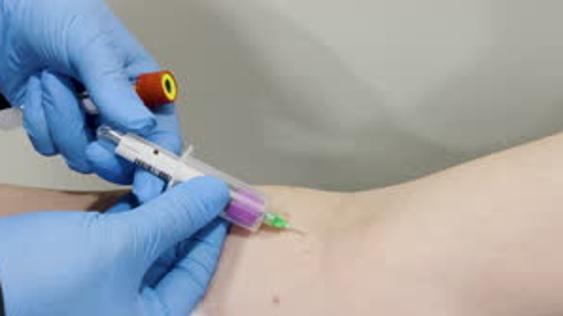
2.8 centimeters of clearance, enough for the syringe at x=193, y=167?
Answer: Yes.
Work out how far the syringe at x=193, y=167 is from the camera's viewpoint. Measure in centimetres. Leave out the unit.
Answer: 64.1
